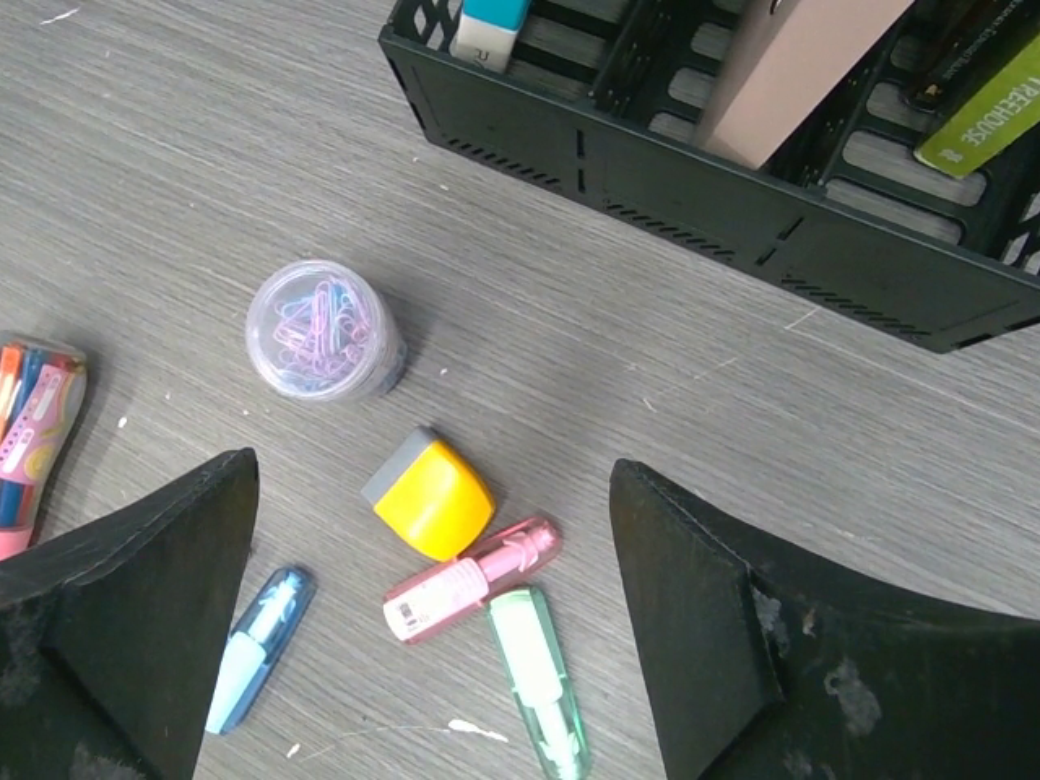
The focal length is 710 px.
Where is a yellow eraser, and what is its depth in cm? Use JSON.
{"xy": [426, 494], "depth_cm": 31.0}
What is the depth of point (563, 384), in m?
0.327
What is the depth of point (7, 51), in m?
0.409
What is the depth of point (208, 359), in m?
0.363
